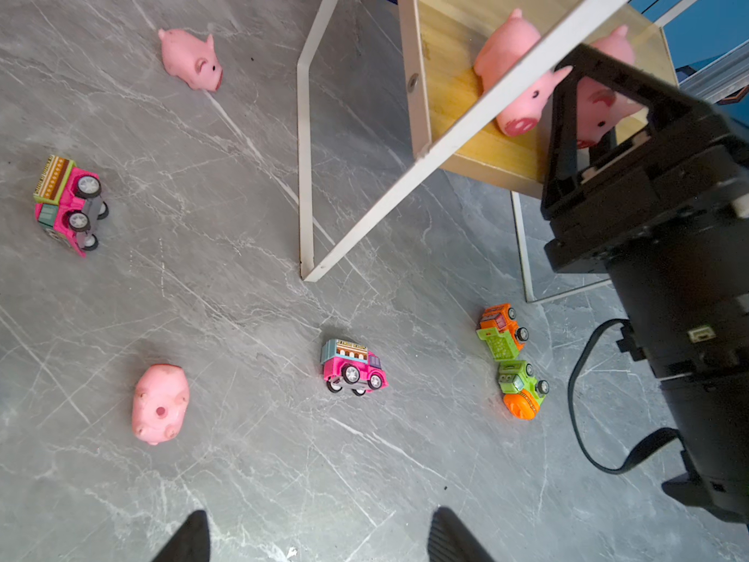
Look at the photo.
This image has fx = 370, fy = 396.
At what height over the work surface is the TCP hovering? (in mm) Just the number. 176
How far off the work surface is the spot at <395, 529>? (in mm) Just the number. 0
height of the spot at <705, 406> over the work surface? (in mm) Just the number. 200
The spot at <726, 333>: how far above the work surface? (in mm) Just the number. 212
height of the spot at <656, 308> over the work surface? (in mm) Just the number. 194
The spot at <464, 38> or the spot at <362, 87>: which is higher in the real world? spot at <464, 38>
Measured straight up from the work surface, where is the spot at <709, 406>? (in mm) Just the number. 201
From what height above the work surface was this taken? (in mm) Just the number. 270
